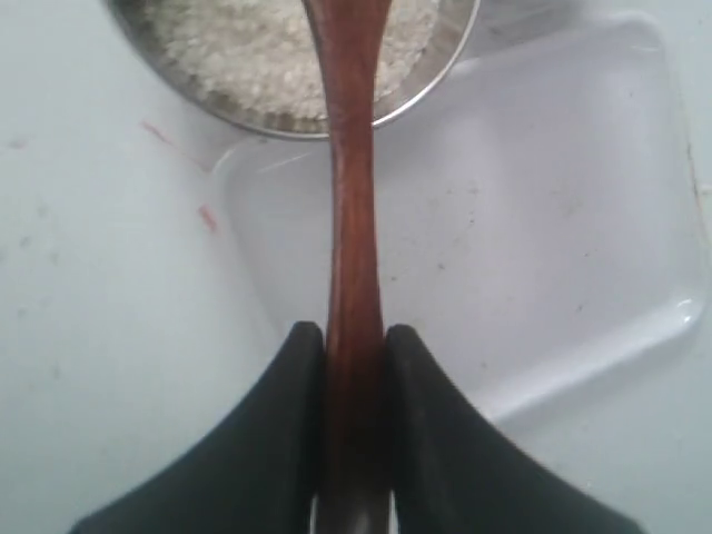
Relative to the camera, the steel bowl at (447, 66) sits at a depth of 21.4 cm.
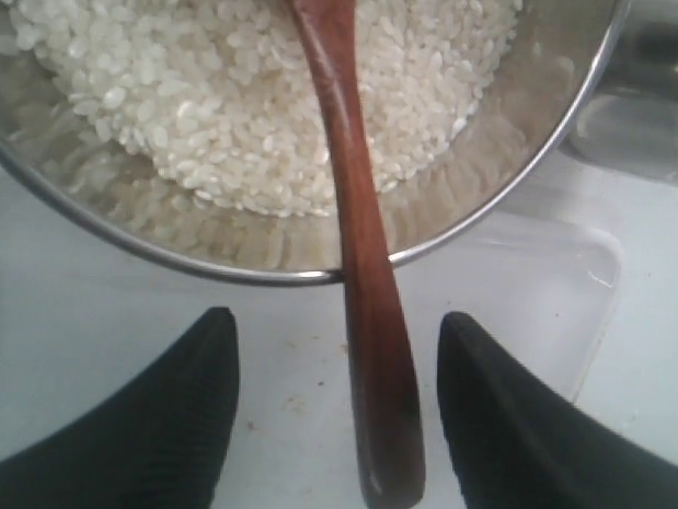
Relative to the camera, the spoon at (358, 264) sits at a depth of 10.5 cm.
